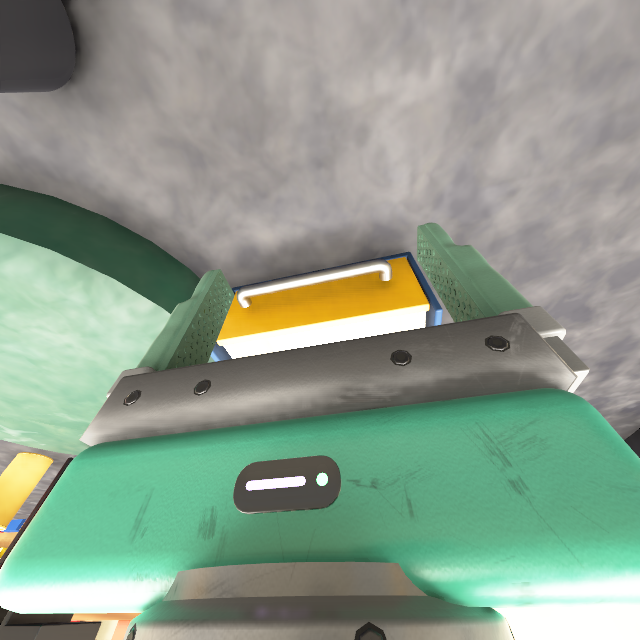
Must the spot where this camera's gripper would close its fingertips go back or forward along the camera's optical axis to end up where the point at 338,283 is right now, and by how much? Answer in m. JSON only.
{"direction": "forward", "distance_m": 0.119}

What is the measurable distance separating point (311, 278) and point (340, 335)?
0.446 ft

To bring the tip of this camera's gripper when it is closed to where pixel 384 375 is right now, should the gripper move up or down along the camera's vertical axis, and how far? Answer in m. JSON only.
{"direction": "down", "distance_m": 0.045}

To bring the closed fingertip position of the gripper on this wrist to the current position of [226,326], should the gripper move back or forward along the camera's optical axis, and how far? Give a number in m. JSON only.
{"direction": "forward", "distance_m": 0.109}

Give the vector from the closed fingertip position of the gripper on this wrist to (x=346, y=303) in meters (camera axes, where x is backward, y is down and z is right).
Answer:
(-0.092, 0.017, 0.026)

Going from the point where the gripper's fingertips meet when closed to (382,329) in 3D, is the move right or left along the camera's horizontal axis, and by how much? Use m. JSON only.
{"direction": "right", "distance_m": 0.085}

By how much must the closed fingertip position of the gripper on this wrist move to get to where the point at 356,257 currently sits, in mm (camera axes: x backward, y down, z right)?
(-137, -37, 42)

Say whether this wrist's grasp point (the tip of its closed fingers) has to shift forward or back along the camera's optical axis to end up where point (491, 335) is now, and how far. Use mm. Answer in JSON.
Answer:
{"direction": "back", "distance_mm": 91}

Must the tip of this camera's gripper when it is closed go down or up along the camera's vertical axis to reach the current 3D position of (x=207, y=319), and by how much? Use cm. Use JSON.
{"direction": "down", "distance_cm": 3.2}

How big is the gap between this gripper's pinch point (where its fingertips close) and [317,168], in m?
0.128

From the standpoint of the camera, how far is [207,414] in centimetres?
6.0

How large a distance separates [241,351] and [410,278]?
0.187 m

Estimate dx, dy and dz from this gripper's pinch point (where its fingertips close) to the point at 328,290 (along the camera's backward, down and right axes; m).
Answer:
(-0.114, 0.003, 0.010)

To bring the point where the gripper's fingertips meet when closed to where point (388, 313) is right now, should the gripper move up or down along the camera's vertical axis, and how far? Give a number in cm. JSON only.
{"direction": "down", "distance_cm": 2.7}

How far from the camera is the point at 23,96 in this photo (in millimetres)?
194

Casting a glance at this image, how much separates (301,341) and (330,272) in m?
0.151

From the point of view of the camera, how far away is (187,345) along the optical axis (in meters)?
0.110

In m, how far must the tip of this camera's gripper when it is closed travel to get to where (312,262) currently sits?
0.144

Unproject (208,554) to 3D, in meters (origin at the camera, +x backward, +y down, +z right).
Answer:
(-0.040, 0.036, -0.017)

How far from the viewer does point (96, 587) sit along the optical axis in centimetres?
4.1
